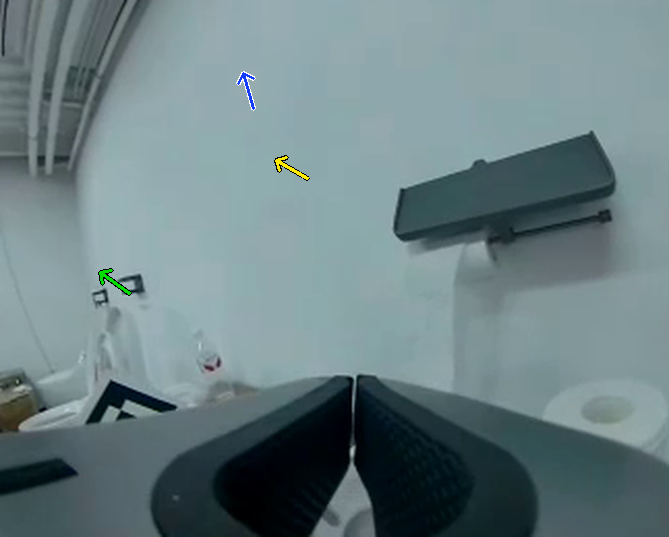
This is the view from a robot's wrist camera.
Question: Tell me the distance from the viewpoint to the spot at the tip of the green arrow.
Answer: The image puts the spot at the tip of the green arrow at a depth of 2357 millimeters.

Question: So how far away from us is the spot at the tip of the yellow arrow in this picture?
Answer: Relative to the camera, the spot at the tip of the yellow arrow sits at a depth of 691 millimeters.

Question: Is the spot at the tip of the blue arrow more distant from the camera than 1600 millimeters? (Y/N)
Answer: N

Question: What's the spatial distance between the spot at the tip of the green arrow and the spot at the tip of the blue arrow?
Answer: Measured in 3D, the distance from the spot at the tip of the green arrow to the spot at the tip of the blue arrow is 2446 millimeters.

